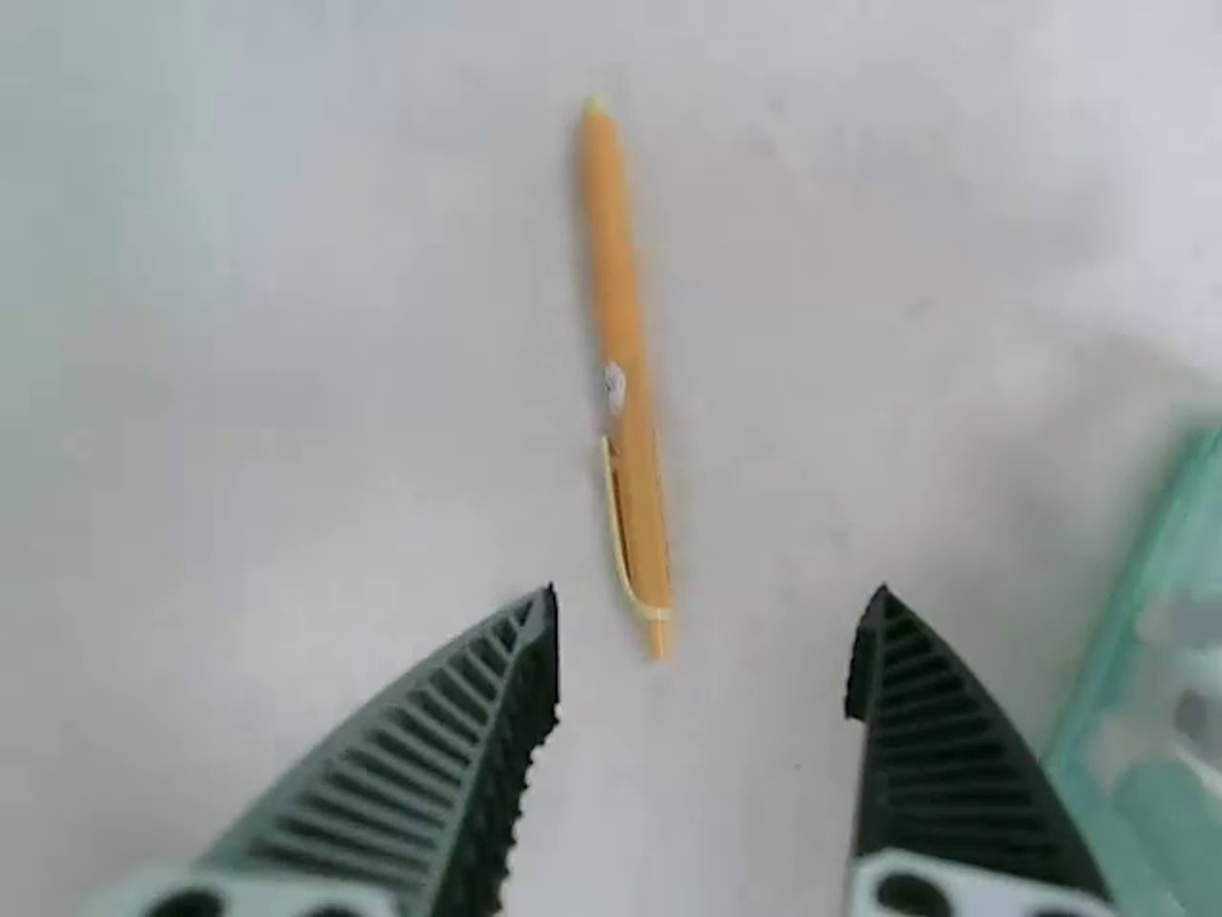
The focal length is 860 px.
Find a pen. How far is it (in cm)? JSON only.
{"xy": [631, 444], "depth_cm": 23.4}
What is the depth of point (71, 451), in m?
0.26
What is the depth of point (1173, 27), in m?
0.21
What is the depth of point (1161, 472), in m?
0.22
